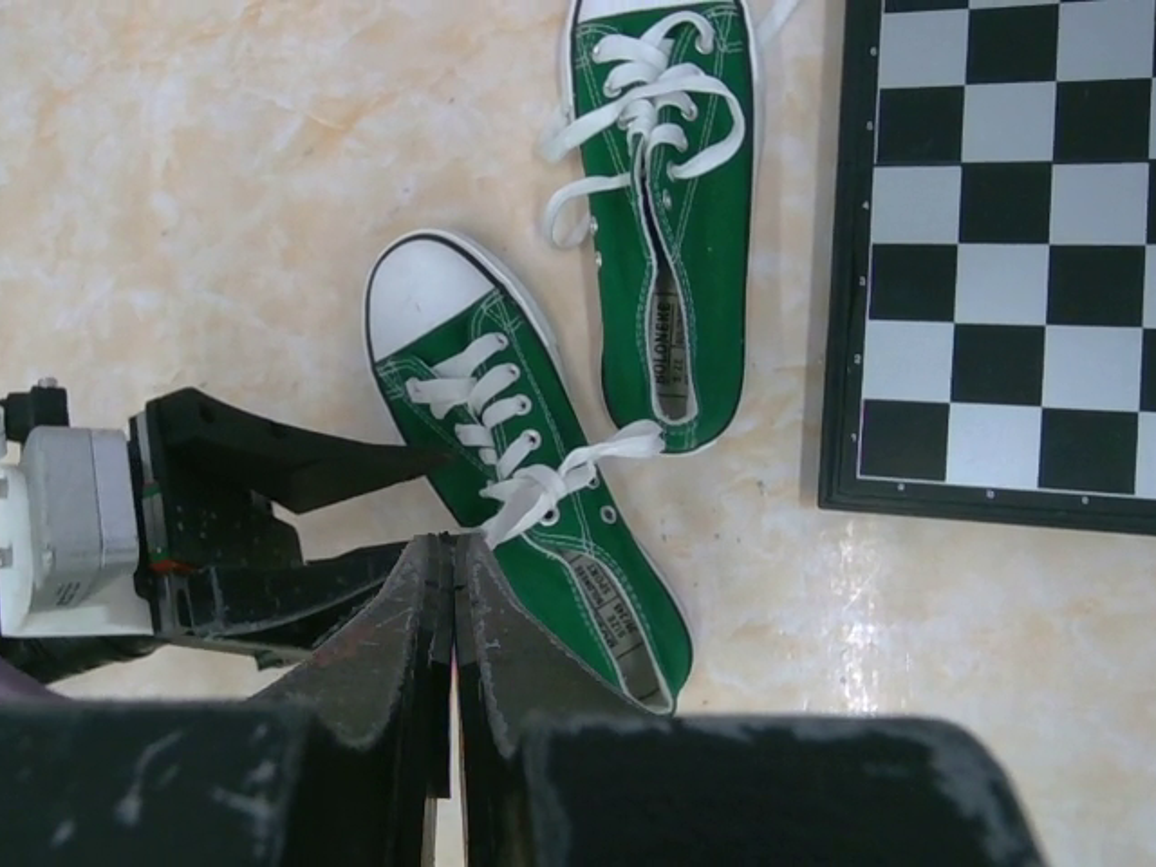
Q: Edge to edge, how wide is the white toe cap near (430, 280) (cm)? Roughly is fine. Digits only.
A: 6
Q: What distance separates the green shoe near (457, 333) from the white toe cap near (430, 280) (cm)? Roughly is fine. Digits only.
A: 3
